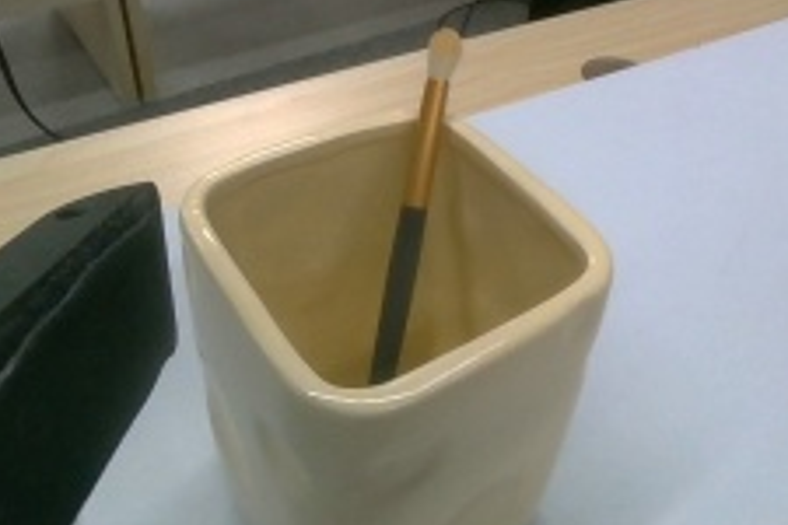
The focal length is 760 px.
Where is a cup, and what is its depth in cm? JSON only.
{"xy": [390, 474], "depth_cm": 15.1}
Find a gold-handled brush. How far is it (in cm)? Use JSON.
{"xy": [446, 47], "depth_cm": 20.7}
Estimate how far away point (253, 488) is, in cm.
19.3
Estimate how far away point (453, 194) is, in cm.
22.0
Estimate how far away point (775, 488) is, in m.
0.253
